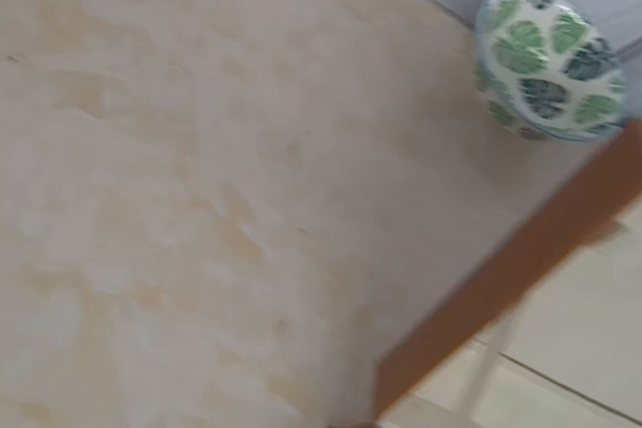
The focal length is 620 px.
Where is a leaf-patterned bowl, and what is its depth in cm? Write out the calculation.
Pixel: (550, 81)
Opposite edges: (478, 62), (618, 62)
Apparent span = 618 - 478 = 140 px
True span ≈ 10.8 cm
Depth = focal length * true span / apparent span = 620 * 10.8 / 140 = 47.8 cm
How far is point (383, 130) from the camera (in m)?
0.44
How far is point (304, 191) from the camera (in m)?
0.39
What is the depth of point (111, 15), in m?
0.40
